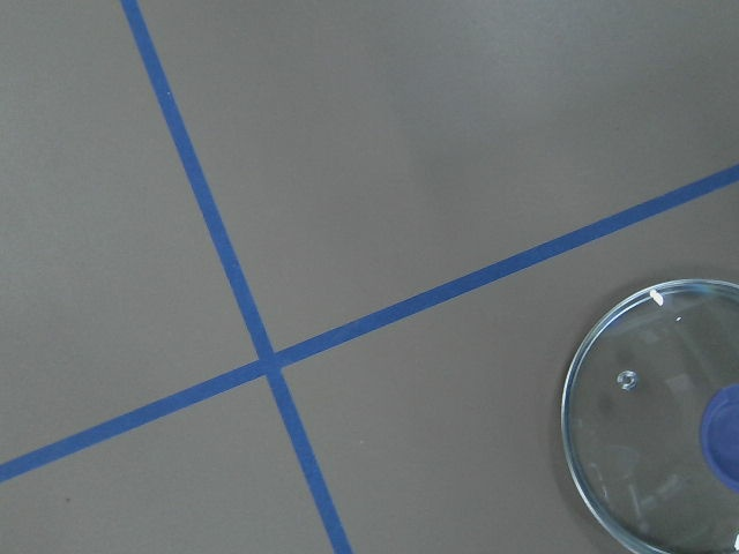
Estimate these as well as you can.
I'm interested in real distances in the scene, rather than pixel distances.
range pixel (305, 501) to pixel (135, 359) ... 14 centimeters.
pixel (737, 179) distance from lens ... 35 centimeters.
estimated 3D distance, pixel (411, 398) to pixel (737, 179) ... 26 centimeters.
distance from camera to pixel (374, 247) ... 34 centimeters.
viewer distance to pixel (305, 501) ... 33 centimeters.
Euclidean distance pixel (236, 121) to pixel (134, 207) ... 8 centimeters.
